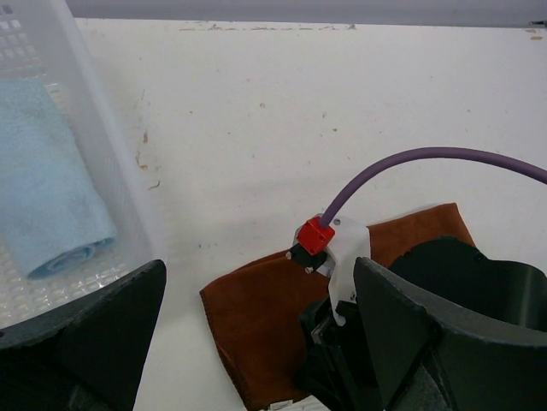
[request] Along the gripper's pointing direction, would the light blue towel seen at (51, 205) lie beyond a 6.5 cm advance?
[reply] Yes
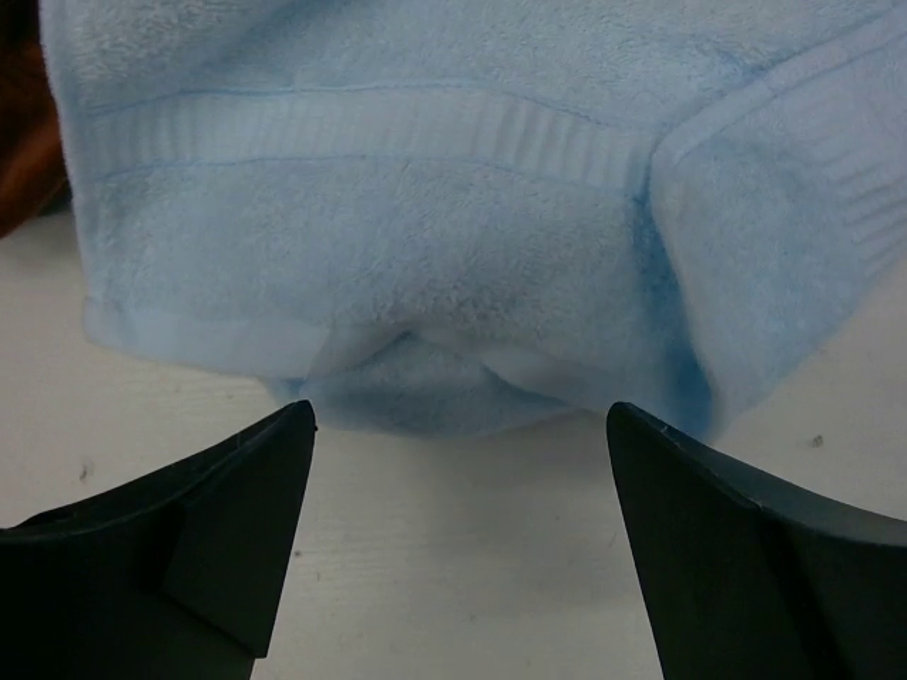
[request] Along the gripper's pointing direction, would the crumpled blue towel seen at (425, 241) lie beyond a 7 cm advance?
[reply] No
